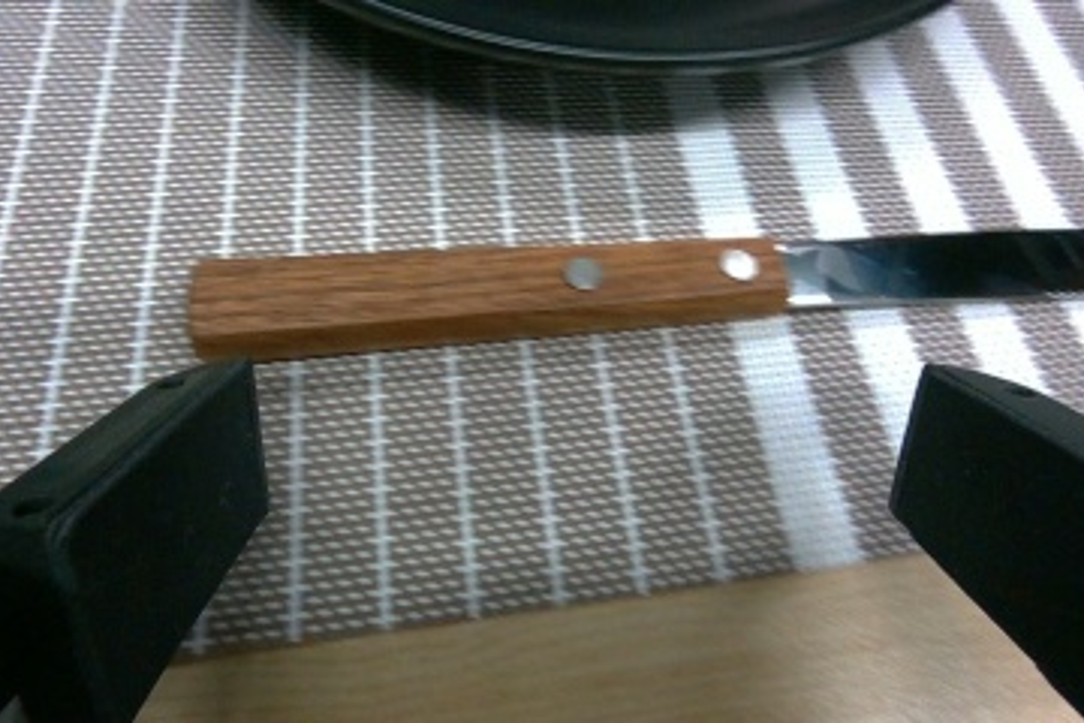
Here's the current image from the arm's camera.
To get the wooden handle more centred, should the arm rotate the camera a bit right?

no

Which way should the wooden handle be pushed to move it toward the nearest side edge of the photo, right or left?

left

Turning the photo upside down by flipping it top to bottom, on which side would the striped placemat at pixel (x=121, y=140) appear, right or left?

left

